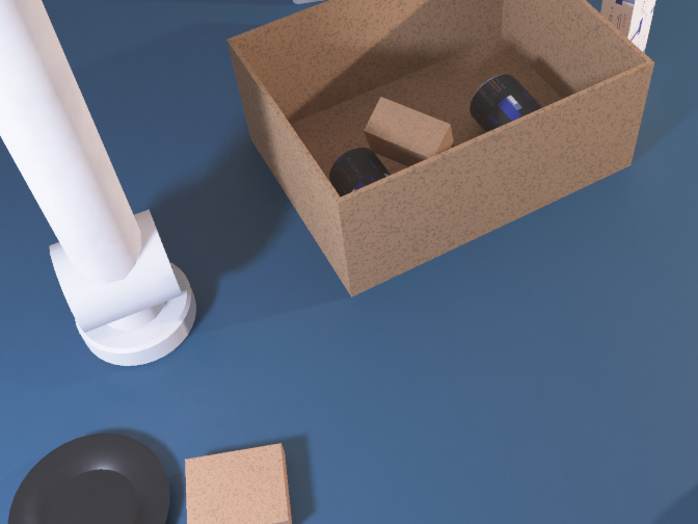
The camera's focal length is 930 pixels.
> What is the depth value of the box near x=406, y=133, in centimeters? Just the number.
107
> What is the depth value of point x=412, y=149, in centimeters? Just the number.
106
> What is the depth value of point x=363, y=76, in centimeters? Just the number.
126
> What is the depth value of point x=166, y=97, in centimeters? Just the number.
132
